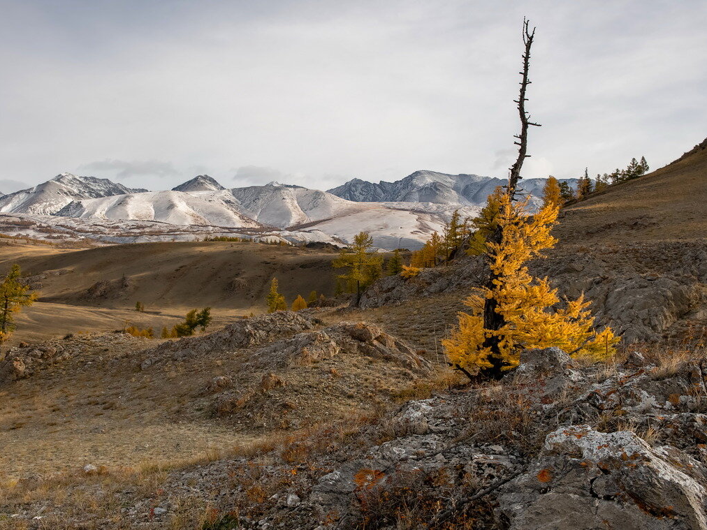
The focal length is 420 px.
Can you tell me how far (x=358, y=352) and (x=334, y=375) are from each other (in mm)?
3467

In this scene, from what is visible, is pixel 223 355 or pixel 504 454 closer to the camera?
pixel 504 454

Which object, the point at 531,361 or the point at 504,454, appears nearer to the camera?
the point at 504,454

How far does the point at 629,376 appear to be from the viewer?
7.92 meters

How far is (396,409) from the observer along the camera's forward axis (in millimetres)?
9913

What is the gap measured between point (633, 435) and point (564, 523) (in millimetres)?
1432

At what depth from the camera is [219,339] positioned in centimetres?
2923

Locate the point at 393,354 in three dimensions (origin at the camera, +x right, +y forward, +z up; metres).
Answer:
(2.27, 24.39, -5.18)

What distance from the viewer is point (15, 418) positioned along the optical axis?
22.5 m

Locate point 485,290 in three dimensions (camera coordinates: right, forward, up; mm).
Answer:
(4309, 14112, -839)

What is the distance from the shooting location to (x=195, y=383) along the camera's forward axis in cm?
2353

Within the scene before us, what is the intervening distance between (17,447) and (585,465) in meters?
21.7

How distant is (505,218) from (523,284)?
7.52 ft

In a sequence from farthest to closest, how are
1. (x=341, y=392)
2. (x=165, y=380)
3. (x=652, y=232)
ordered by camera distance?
(x=652, y=232), (x=165, y=380), (x=341, y=392)

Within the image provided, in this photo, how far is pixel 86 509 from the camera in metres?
7.95

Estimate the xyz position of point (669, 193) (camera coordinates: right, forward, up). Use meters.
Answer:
(48.90, 68.27, 11.13)

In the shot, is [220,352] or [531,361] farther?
[220,352]

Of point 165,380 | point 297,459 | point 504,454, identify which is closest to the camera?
point 504,454

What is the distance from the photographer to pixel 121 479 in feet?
33.4

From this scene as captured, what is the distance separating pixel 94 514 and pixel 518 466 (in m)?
7.56

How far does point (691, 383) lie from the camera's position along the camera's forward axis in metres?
6.92

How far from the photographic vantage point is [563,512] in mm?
4528

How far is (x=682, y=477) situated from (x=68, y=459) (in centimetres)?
1788
